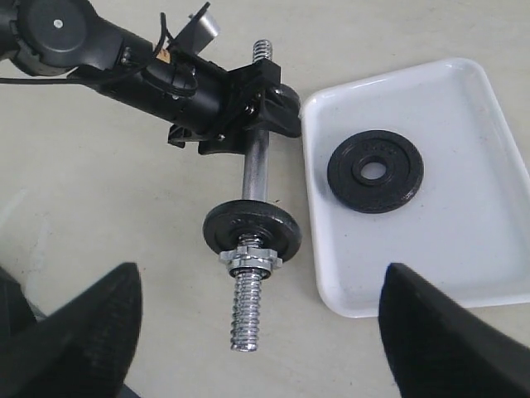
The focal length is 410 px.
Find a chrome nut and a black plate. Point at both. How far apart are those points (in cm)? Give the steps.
Chrome nut: pixel (249, 259), depth: about 28.5 cm
Black plate: pixel (374, 172), depth: about 41.8 cm
Difference across the image: about 13.9 cm
Depth difference = 41.8 - 28.5 = 13.3 cm
Total distance = sqrt(difference across the image^2 + depth difference^2) = sqrt(13.9^2 + 13.3^2) = 19.2 cm
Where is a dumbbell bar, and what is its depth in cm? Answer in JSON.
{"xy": [256, 171], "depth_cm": 34.0}
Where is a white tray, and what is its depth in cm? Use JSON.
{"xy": [489, 274], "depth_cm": 34.4}
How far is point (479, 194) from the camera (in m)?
0.377
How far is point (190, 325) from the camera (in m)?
0.404
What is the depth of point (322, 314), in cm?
37.0
